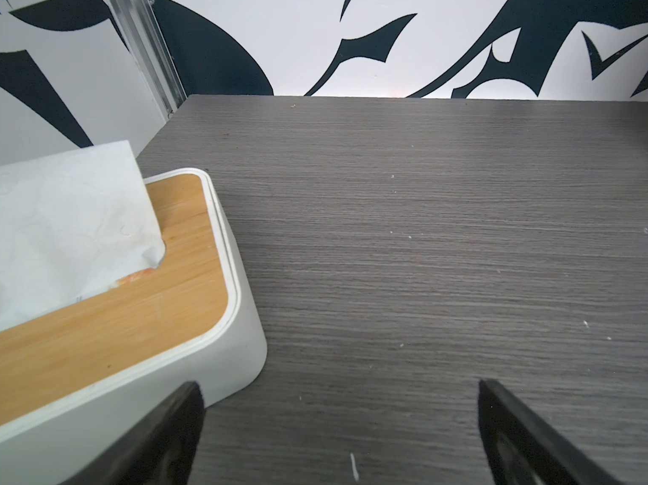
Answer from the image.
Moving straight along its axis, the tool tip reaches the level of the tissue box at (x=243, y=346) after 4 centimeters.
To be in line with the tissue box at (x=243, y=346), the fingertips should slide 4 centimeters left.
